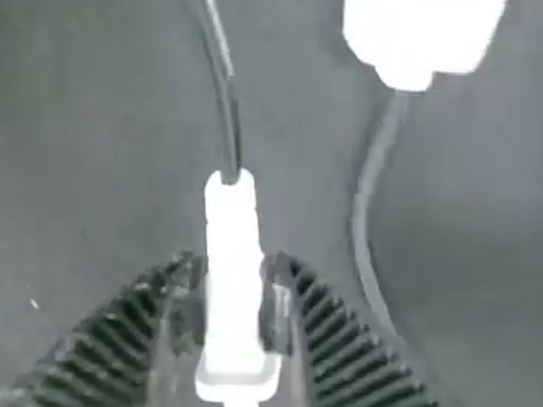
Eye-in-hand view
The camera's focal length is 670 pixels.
How much distance separates the camera from point (x=110, y=381)? (Unit: centimetres) Number only.
9.7
How much distance separates the camera from point (x=413, y=147)? (Unit: centimetres) Number only.
17.5
How much distance separates the camera from point (x=342, y=0)? (Unit: centimetres) Number only.
15.7
How much distance separates the camera from point (x=272, y=153)? (Unit: centimetres) Number only.
18.0
How much distance separates the camera from point (x=73, y=261)? (Unit: centimetres) Number only.
20.6
How much distance separates the camera from point (x=320, y=74)? (Unit: centimetres) Number only.
16.7
Point (x=6, y=221) is how far from the camera? (Unit: centimetres) Number only.
20.1
Measure the straight-line distance from point (x=6, y=221) to point (x=320, y=74). (Unit: centimetres) Number only.
10.4
